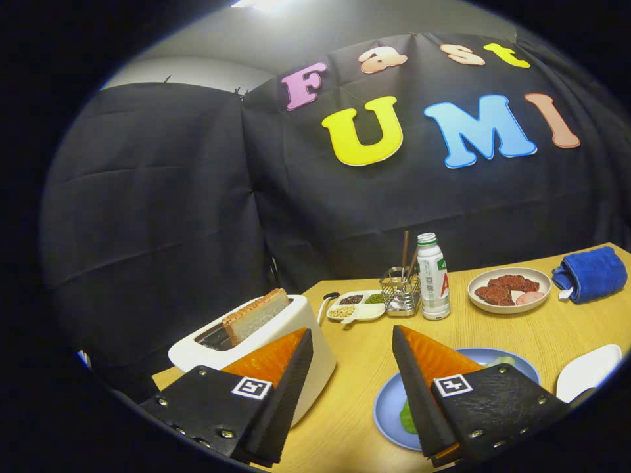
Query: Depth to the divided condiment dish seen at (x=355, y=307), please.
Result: about 19.5 inches
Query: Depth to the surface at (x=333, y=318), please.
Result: about 18.8 inches
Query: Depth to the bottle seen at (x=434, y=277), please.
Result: about 13.4 inches
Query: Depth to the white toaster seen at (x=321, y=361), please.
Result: about 10.6 inches
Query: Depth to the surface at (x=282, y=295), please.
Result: about 10.8 inches
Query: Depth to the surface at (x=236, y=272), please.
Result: about 33.7 inches
